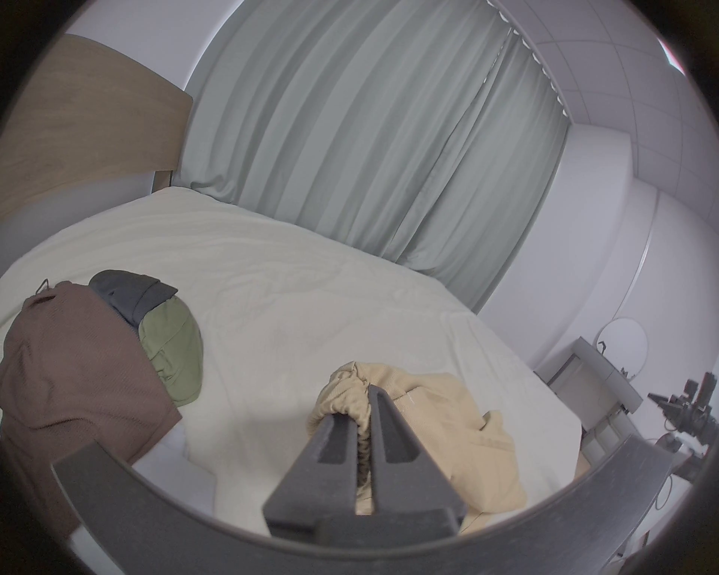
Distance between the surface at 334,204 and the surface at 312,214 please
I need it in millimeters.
140 millimeters.
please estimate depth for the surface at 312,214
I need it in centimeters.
108.9 centimeters.
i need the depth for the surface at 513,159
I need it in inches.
45.3 inches.
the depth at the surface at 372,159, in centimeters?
100.0 centimeters.
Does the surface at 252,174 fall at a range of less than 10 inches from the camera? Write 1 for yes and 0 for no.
0
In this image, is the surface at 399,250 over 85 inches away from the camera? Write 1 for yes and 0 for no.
0
